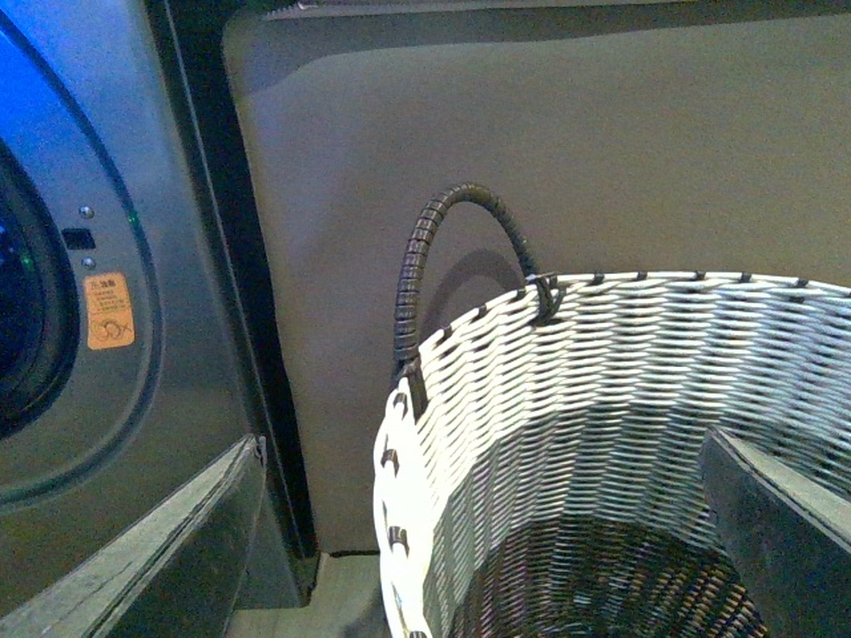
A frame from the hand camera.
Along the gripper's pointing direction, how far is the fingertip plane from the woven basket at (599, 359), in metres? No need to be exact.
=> I'd say 0.27 metres.
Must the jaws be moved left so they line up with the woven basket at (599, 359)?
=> No
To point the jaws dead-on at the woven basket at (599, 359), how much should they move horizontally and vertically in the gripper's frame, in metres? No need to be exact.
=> Go 0.13 metres right and 0.16 metres down.
